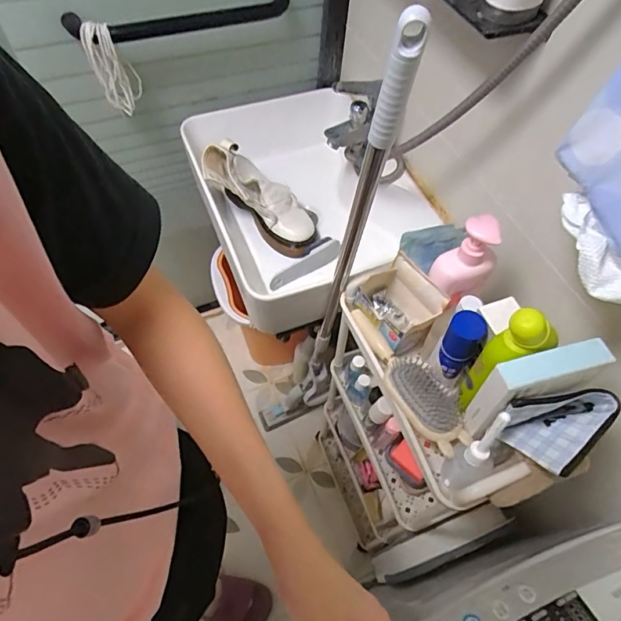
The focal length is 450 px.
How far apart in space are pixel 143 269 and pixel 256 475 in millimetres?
180

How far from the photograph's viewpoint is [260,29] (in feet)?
2.583

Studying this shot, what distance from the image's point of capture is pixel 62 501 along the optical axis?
1.012ft

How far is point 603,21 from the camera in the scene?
1.434 feet

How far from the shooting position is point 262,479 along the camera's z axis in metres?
0.330

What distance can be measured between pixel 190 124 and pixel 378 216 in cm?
41.6

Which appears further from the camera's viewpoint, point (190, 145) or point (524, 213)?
point (190, 145)

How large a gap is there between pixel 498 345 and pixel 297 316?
37.3 centimetres

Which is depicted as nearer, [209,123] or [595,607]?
[595,607]

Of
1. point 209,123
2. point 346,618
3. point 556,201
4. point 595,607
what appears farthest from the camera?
point 209,123

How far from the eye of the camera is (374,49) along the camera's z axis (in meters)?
0.839

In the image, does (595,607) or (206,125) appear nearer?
(595,607)

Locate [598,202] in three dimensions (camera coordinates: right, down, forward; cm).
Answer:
(24.8, -9.3, 38.5)

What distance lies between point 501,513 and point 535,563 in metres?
0.270

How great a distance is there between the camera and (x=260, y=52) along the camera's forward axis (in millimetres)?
825

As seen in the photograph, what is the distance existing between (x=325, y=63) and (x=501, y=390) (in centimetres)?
78.8

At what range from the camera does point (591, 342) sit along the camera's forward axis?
1.490 ft

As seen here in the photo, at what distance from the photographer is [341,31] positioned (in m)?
0.919

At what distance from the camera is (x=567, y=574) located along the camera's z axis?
1.613 ft

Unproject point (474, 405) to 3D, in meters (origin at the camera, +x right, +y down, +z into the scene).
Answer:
(0.192, 0.111, 0.524)

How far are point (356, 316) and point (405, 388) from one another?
0.133m

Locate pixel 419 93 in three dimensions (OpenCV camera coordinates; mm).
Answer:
(185, -369, 760)

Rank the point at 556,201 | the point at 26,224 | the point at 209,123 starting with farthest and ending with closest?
1. the point at 209,123
2. the point at 556,201
3. the point at 26,224
